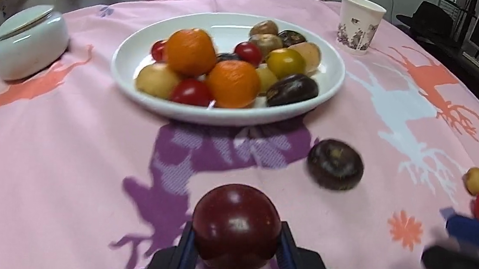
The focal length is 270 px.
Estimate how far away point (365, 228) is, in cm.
16.6
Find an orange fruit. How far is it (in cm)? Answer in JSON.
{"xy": [188, 51], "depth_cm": 19.5}
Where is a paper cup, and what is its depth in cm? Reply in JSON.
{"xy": [361, 16], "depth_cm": 30.4}
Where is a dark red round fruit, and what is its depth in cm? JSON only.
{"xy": [236, 224], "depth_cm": 9.9}
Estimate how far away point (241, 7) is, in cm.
45.1
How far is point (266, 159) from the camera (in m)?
0.204
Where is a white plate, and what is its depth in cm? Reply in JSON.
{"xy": [229, 29], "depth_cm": 34.7}
